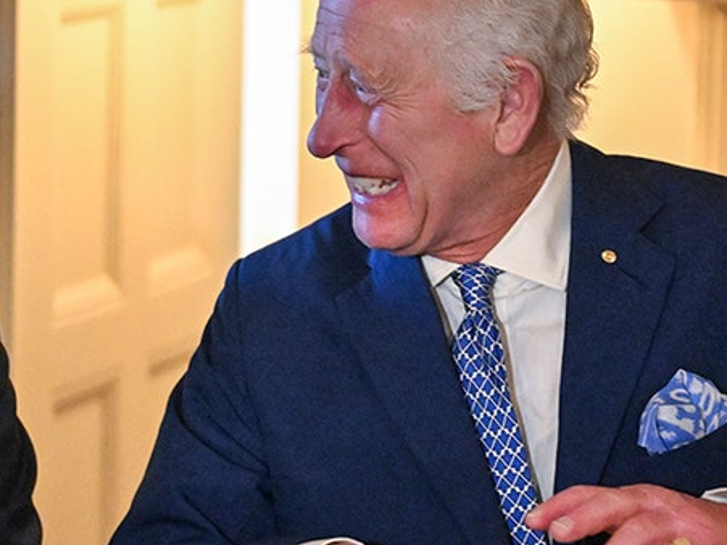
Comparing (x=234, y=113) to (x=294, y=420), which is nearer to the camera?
(x=294, y=420)

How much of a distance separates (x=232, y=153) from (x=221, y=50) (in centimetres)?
20

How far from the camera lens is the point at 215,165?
13.0 feet

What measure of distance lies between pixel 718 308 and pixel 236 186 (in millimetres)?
2063

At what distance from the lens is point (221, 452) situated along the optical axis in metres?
2.01

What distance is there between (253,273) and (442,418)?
25cm

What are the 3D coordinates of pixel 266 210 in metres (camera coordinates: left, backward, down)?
(0.18, -4.13, -0.12)

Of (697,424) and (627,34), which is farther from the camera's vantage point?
(627,34)

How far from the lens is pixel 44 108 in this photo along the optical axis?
11.1ft

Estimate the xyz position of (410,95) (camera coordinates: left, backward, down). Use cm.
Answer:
(-4, -201, -16)

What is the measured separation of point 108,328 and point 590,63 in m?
1.71

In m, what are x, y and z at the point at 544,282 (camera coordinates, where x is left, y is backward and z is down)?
(-0.17, -2.05, 0.01)

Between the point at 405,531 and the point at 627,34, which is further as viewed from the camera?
the point at 627,34

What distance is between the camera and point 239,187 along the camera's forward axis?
13.3 ft

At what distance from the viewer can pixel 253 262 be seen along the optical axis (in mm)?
2102

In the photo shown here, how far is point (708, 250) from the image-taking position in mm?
2073

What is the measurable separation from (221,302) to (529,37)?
38cm

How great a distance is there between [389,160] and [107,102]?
1.65m

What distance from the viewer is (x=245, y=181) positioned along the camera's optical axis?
163 inches

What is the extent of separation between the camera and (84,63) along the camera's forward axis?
350 centimetres

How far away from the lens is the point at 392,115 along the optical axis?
79.1 inches
